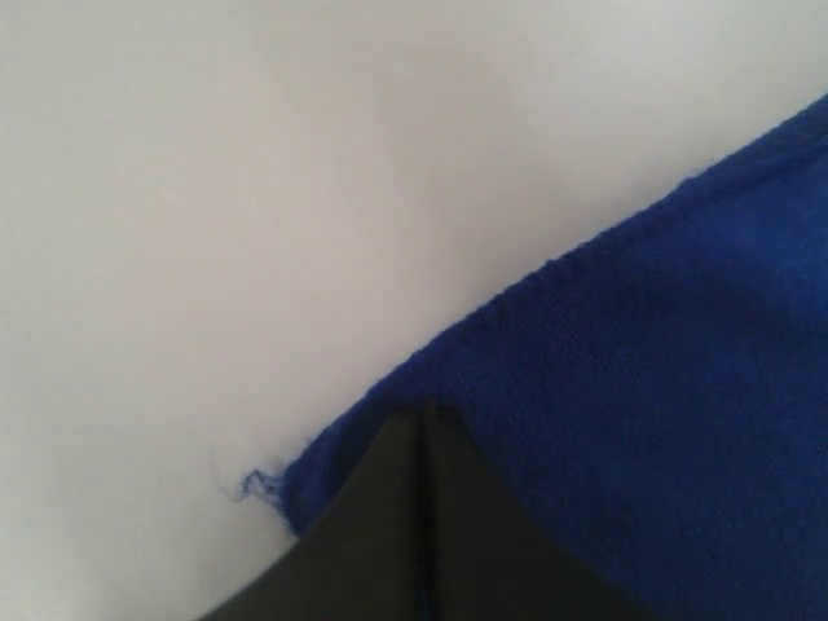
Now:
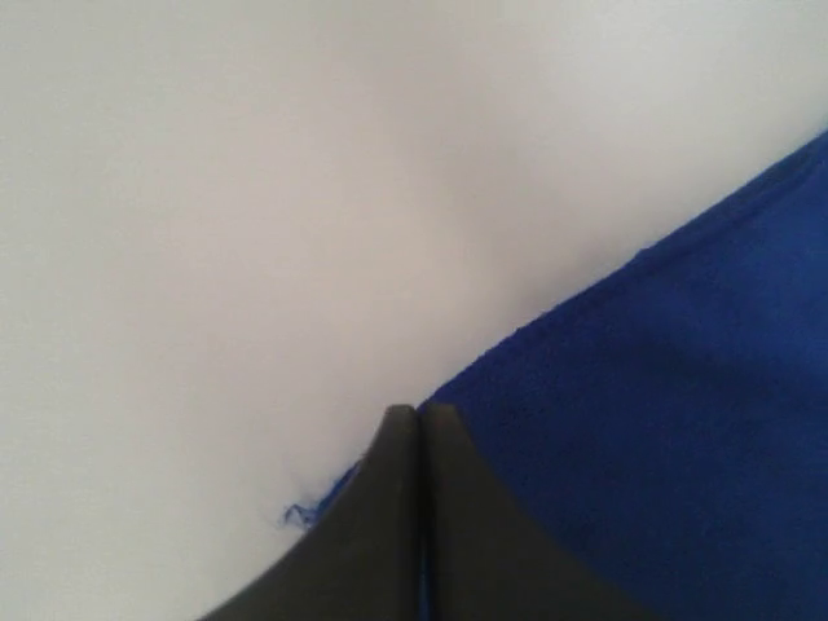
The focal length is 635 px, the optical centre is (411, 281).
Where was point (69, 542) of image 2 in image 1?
out of view
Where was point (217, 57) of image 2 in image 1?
out of view
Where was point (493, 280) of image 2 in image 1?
[503, 199]
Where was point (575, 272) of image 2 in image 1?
[603, 194]
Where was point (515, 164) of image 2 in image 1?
[534, 62]
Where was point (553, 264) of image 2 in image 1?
[576, 183]
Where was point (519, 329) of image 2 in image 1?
[533, 259]
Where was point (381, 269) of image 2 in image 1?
[365, 181]
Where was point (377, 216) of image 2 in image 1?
[362, 117]
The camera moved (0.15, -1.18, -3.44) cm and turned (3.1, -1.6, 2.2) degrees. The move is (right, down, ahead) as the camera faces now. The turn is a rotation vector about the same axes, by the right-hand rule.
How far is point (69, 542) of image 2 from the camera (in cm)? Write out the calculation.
Match in image 1: out of view, so can't triangulate
Estimated depth ≈ 16.6 cm
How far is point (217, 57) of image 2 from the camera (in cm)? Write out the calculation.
Match in image 1: out of view, so can't triangulate
Estimated depth ≈ 21.3 cm
